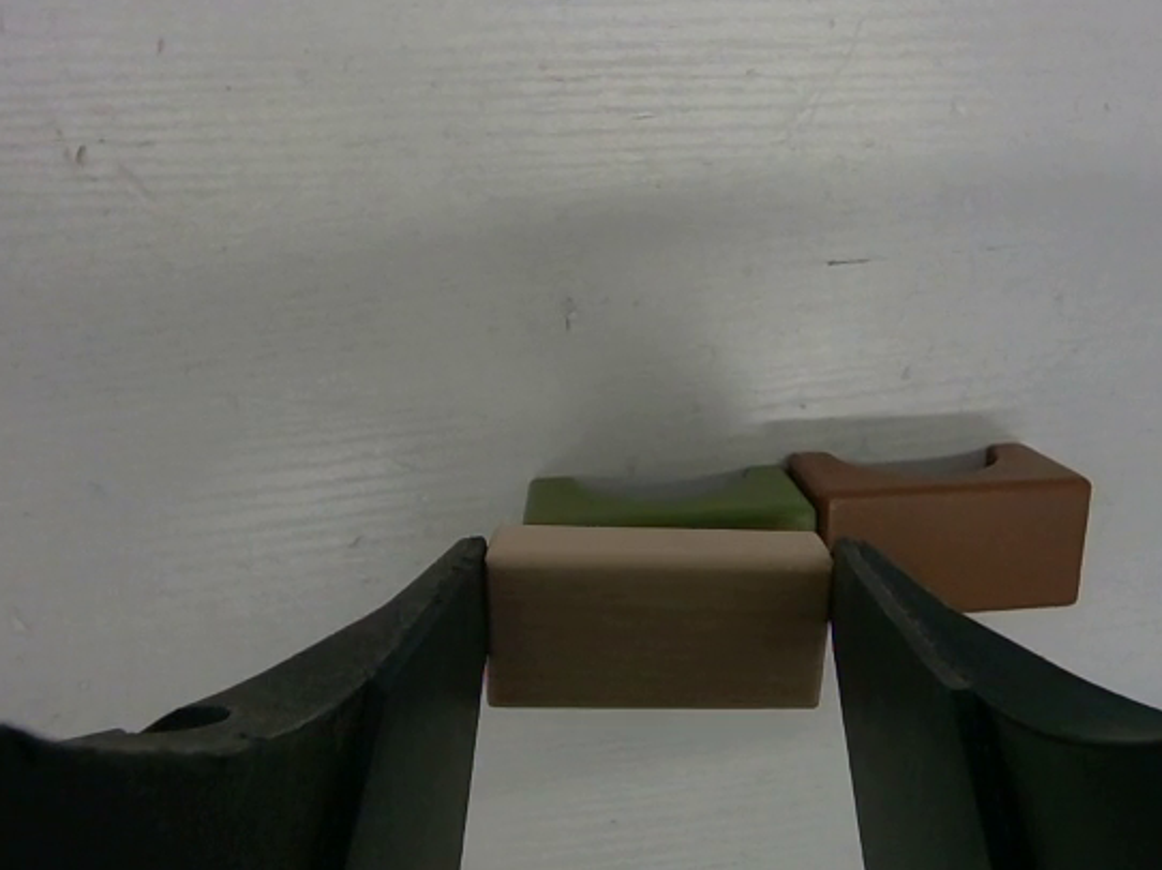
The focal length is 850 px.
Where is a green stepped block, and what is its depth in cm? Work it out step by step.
Location: (757, 498)
Opposite edges: (528, 498), (805, 498)
Size in the image = 805 - 528 = 277 px
True size ≈ 5.7 cm
Distance = focal length * true size / size in the image = 850 * 5.7 / 277 = 17.5 cm
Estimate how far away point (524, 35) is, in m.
0.164
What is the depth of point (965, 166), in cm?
18.0
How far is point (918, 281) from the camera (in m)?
0.186
